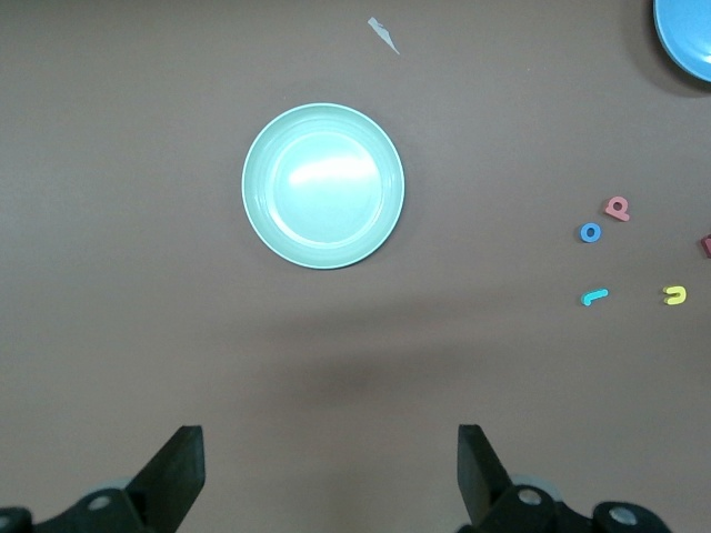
For this image, determine the depth of the green plate at [322, 174].
A. 1058 mm B. 2081 mm C. 274 mm D. 538 mm
-> D. 538 mm
Measure the sideways offset of the green plate at [322, 174] from the jaws.
A. left: 36 mm B. right: 36 mm
-> A. left: 36 mm
